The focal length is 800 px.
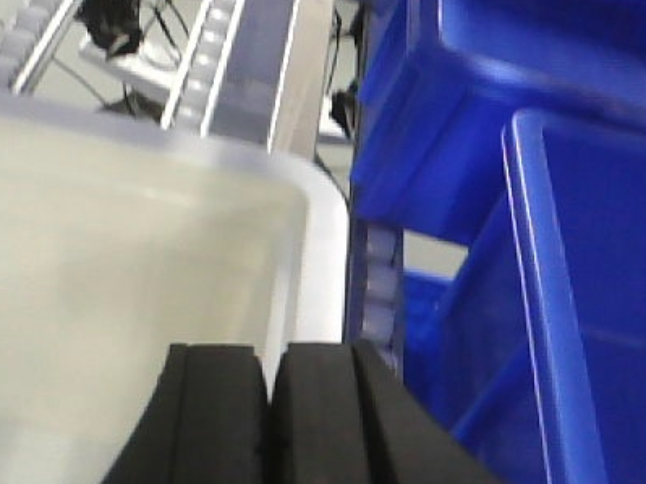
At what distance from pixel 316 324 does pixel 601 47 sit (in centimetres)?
69.8

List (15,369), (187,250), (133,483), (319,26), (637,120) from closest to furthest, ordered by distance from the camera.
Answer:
(133,483) → (187,250) → (15,369) → (637,120) → (319,26)

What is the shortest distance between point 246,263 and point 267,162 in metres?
0.043

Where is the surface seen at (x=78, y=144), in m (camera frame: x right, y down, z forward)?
(-0.088, -0.035, 0.283)

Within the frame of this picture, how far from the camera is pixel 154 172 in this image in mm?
290

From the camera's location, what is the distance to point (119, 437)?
432 mm

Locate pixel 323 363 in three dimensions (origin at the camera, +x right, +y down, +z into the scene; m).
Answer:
(0.000, 0.017, 0.111)

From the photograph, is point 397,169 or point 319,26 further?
point 319,26

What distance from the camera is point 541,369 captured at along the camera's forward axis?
36.0 centimetres

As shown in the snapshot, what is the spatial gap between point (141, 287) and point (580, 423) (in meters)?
0.186

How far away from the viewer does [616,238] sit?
0.539 meters

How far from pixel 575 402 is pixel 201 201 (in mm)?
175

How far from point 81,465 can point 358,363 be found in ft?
1.160

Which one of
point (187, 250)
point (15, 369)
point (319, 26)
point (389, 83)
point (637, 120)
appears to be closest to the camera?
point (187, 250)

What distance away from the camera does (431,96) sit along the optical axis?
0.517 metres

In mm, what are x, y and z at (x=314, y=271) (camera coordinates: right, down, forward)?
(-3, 10, 263)

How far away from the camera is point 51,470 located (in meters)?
0.419

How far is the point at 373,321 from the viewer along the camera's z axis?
0.558 meters

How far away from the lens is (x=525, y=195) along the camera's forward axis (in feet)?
1.399

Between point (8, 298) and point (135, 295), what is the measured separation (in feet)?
0.192

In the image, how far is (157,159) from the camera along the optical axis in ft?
0.937

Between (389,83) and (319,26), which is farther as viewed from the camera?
(319,26)

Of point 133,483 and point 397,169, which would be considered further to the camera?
point 397,169
